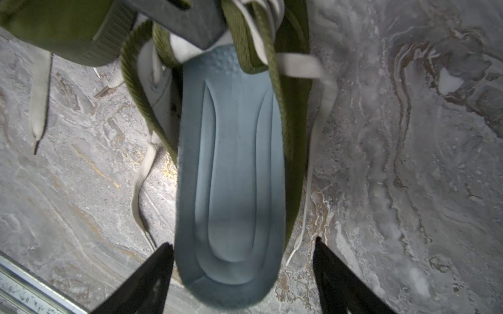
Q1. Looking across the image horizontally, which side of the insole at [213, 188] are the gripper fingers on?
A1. Right

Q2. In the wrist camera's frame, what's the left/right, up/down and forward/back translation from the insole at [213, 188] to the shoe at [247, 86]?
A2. 21 mm right, then 59 mm up, then 2 mm forward

